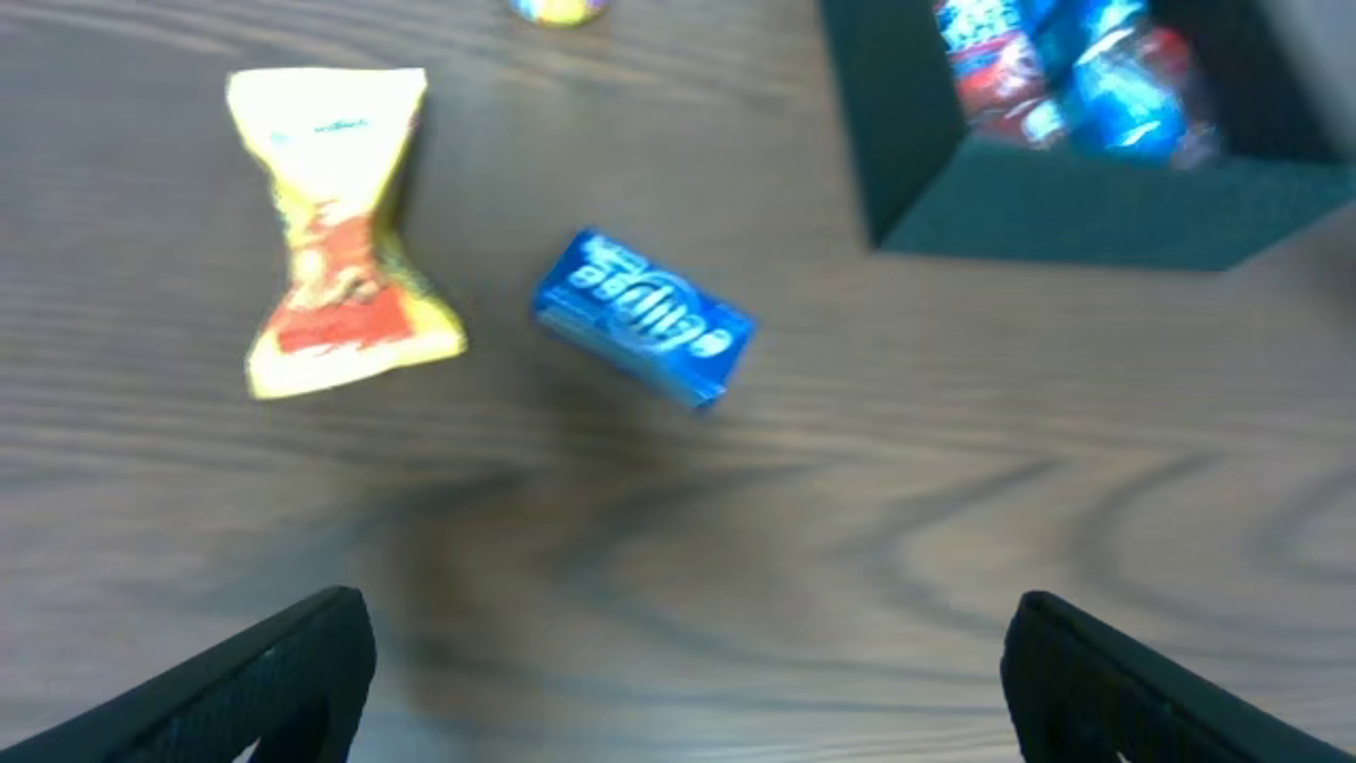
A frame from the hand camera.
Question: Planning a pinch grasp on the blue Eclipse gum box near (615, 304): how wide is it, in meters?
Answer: 0.040 meters

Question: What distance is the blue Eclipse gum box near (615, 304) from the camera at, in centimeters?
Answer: 25.2 centimeters

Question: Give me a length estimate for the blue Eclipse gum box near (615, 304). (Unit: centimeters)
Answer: 7.5 centimeters

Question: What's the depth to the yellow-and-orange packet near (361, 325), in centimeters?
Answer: 22.8 centimeters

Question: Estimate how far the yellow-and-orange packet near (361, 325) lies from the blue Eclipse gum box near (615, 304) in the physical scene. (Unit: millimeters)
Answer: 86 millimeters

